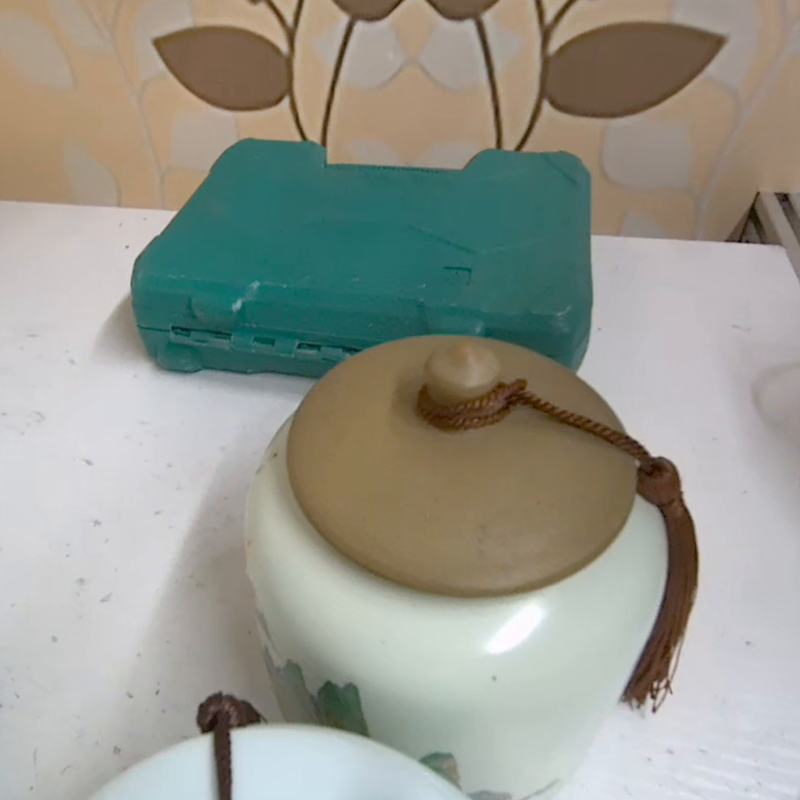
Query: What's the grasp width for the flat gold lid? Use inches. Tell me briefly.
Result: The width of the flat gold lid is 2.5 inches.
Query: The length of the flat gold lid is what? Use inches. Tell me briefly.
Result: The actual length of the flat gold lid is close to 3.7 inches.
